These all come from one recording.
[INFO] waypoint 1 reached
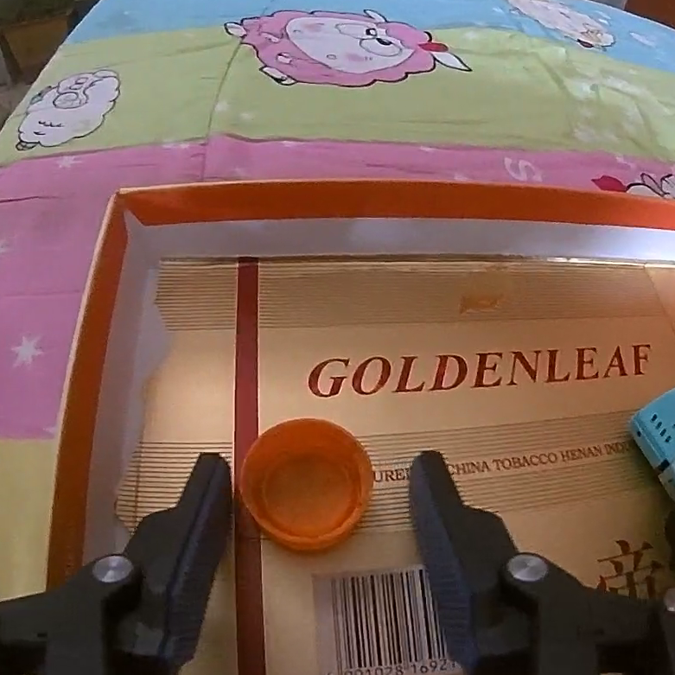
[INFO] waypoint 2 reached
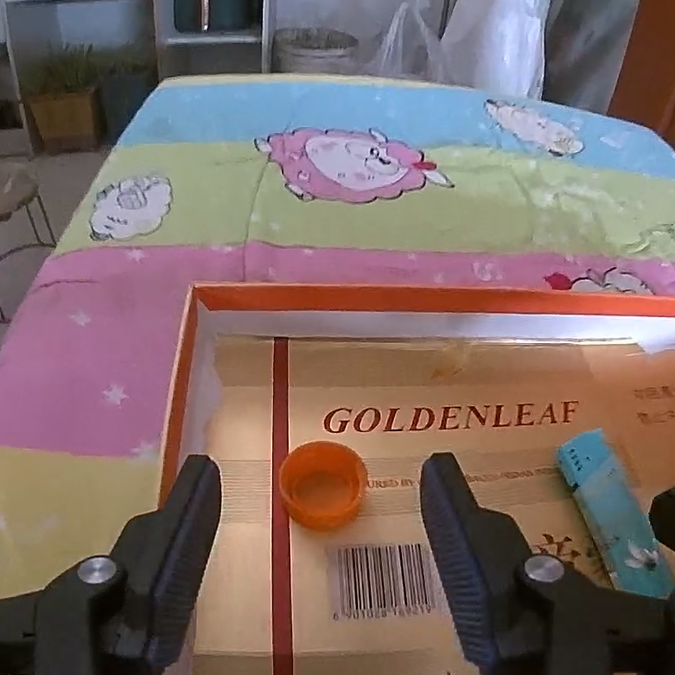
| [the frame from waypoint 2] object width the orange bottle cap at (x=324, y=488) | 31 mm |
